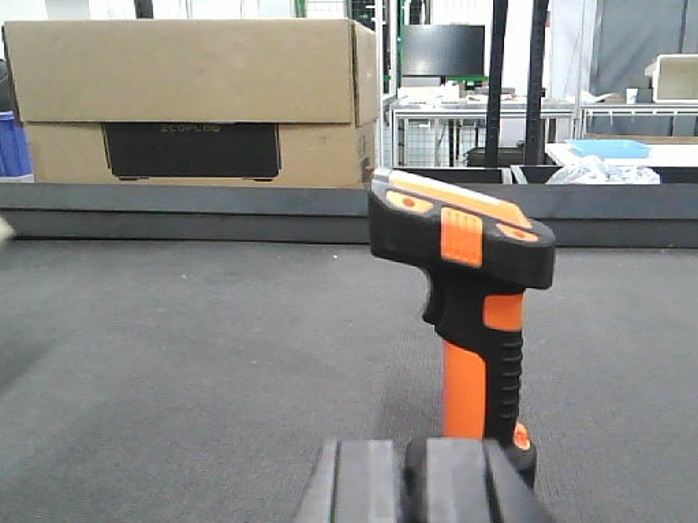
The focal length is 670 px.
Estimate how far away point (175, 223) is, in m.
0.97
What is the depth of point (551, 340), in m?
0.61
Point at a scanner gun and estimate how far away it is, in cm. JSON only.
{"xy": [470, 314], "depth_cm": 34.7}
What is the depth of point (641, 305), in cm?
70.3
